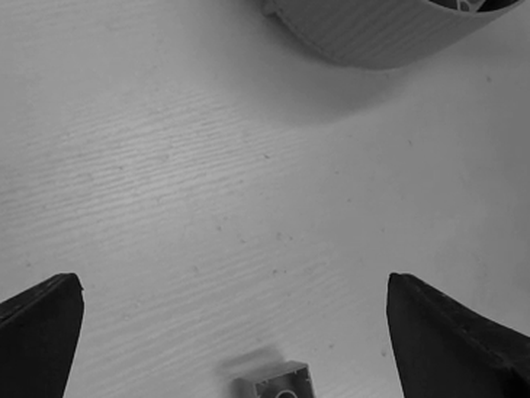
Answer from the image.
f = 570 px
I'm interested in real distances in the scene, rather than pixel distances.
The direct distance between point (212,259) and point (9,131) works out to 11.7 centimetres.
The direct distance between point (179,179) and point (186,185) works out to 0.5 centimetres.
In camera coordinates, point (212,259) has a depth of 29.7 centimetres.
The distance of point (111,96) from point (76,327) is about 17.0 centimetres.
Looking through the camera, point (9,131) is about 26.8 centimetres away.
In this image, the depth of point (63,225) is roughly 27.0 centimetres.
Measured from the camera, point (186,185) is 29.9 centimetres away.
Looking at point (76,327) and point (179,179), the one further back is point (179,179).
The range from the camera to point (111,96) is 29.1 centimetres.
